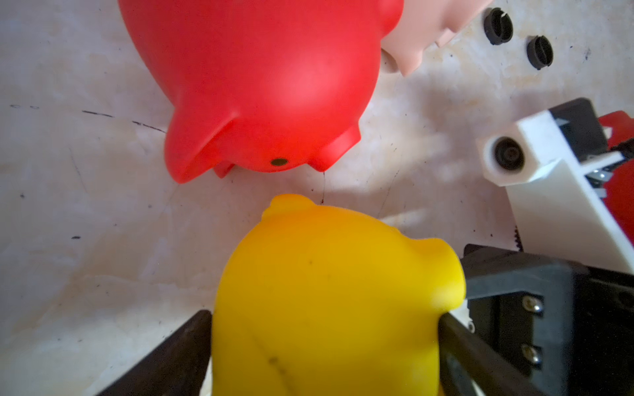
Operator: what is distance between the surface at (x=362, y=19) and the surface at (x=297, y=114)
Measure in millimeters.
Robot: Close to 39mm.
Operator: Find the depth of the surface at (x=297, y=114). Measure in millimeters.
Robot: That's 79mm.
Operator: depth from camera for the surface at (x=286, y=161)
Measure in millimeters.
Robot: 99mm.
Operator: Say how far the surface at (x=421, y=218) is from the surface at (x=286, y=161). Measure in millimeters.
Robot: About 148mm, straight-line.
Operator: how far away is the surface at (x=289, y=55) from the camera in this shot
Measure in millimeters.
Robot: About 70mm.
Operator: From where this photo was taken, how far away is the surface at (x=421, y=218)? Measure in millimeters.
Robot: I'd estimate 198mm.
